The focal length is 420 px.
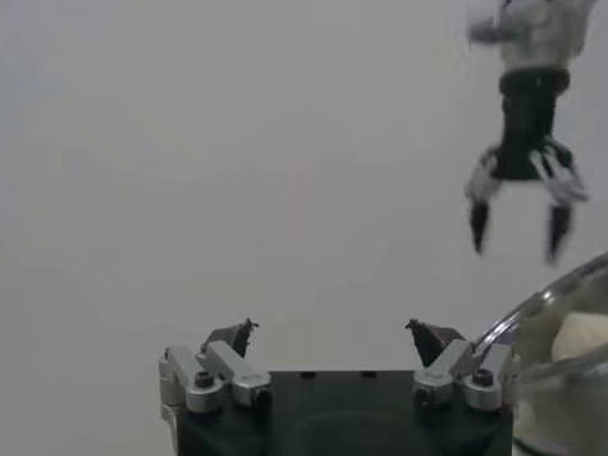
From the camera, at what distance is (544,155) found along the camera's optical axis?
0.397 meters

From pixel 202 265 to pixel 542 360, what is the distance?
499 millimetres

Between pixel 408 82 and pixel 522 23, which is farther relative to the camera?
pixel 408 82

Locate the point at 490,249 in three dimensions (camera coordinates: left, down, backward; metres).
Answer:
(-0.313, 0.035, -0.699)

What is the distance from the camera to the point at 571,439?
0.854ft

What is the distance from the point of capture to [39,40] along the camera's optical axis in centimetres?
73.2

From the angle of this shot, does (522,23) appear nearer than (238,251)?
Yes

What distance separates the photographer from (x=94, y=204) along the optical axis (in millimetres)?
706

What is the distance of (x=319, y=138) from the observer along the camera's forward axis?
2.376 ft

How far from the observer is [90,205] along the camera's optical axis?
2.316ft

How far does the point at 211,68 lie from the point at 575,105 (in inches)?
24.75

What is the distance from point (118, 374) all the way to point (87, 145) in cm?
38.4

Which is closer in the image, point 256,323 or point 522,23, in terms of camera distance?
point 522,23

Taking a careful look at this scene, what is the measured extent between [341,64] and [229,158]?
0.256 metres

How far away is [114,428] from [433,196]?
63.8 centimetres

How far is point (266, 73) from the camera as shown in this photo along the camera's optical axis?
738 millimetres

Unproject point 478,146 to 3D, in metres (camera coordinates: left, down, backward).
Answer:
(-0.300, -0.140, -0.720)

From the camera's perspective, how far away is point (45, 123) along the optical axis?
71.9cm

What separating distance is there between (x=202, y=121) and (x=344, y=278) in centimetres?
36.1

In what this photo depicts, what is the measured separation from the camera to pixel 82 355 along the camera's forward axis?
0.678 meters

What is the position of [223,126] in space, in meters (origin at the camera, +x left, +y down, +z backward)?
(0.138, -0.174, -0.726)
